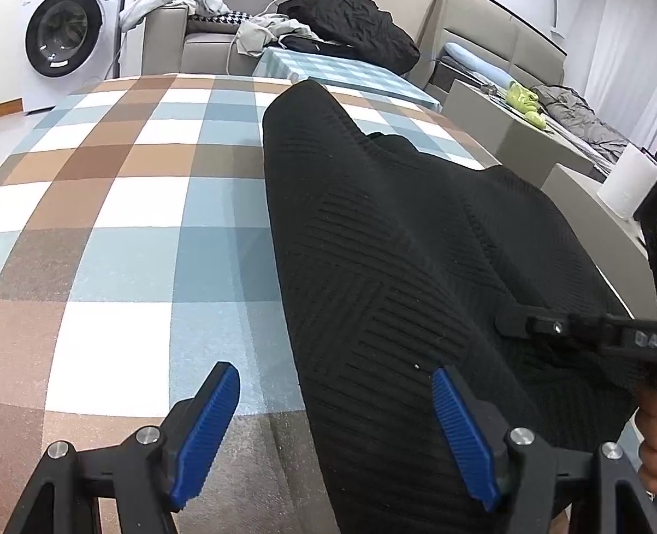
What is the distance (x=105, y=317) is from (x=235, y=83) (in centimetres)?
52.5

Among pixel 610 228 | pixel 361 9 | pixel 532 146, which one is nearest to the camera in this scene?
pixel 610 228

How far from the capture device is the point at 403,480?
0.110m

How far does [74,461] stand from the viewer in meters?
0.060

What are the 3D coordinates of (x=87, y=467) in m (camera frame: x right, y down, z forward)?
(-0.066, 0.053, 0.062)

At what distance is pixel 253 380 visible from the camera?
0.172 metres

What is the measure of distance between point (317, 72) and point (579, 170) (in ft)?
3.378

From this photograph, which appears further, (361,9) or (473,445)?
(361,9)

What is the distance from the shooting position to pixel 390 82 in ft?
4.382

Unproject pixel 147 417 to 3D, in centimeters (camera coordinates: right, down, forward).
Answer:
(-9.1, 7.4, 13.9)

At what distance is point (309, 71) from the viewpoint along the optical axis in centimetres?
109.4

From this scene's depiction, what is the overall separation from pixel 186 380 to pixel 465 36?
3541 millimetres

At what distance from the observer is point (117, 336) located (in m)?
0.164

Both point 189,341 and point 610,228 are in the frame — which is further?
point 610,228

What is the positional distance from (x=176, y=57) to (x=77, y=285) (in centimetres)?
179.4

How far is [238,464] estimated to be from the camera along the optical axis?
13.7 centimetres

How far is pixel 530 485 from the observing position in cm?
5.5

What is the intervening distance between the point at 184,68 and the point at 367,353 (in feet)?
6.231

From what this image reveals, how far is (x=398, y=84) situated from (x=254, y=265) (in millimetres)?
1461

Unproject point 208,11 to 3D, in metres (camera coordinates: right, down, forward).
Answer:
(-0.684, -1.461, 1.422)

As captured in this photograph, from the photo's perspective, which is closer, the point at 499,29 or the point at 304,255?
the point at 304,255

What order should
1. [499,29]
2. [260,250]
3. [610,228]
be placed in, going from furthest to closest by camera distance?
1. [499,29]
2. [610,228]
3. [260,250]

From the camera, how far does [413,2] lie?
231.7 centimetres
